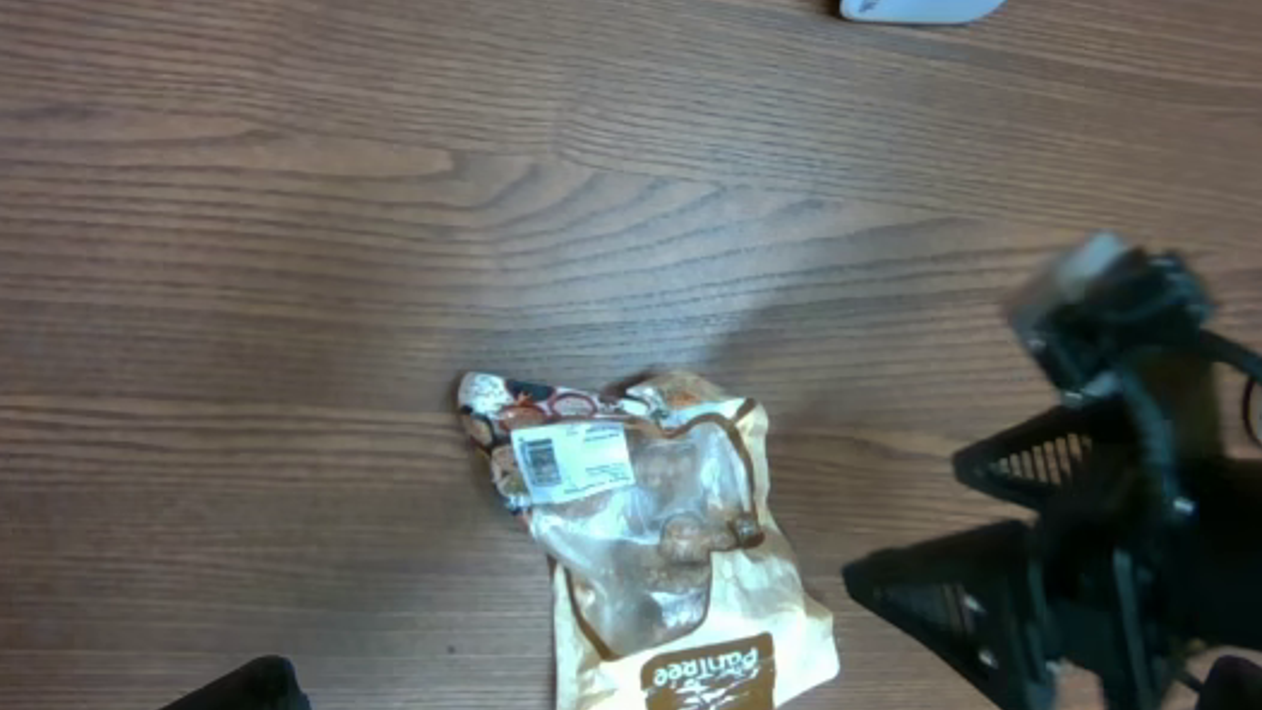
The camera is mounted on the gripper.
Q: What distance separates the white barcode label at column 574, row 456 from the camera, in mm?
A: About 348 millimetres.
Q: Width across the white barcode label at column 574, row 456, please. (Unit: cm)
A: About 3.4 centimetres.
